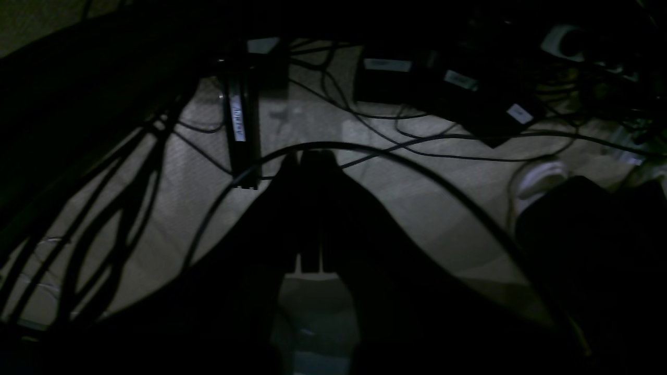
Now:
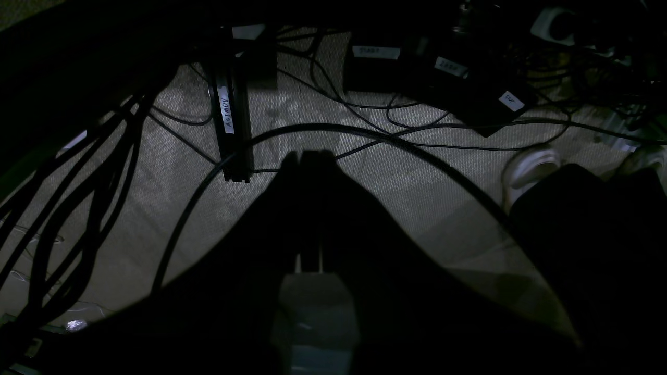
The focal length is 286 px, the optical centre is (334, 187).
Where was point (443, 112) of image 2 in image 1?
[451, 123]
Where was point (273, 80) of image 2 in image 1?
[285, 90]
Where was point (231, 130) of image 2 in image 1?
[242, 138]
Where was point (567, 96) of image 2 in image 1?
[575, 109]
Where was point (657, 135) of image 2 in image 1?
[662, 149]
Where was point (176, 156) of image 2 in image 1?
[187, 162]
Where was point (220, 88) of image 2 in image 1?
[232, 97]
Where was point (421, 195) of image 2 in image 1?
[428, 204]
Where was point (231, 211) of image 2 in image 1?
[235, 215]
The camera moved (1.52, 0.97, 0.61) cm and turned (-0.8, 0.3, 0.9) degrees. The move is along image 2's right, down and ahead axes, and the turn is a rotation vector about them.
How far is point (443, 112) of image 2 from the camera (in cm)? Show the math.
Same point in image 1: (451, 123)
Lens distortion: small
Without the rotation = (451, 123) rotated by (0.8, -0.3, -0.9) degrees = (449, 117)
Parallax in x = 449 - 443 = 6 px, too small to triangulate
Estimated depth ~ 61.9 cm
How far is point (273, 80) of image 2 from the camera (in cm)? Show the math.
Same point in image 1: (285, 90)
Lens distortion: small
Without the rotation = (285, 90) rotated by (0.8, -0.3, -0.9) degrees = (282, 86)
Parallax in x = 282 - 273 = 9 px, too small to triangulate
Estimated depth ~ 57.5 cm
